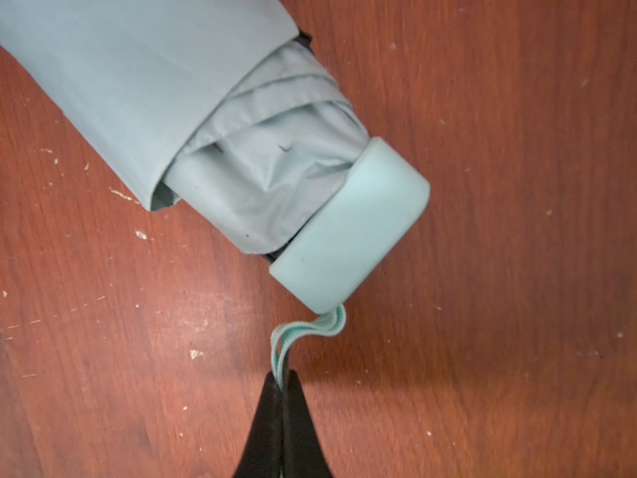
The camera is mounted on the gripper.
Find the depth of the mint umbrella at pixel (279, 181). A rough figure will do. 75mm
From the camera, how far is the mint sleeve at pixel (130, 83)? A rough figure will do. 70mm
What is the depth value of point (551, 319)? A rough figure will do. 117mm
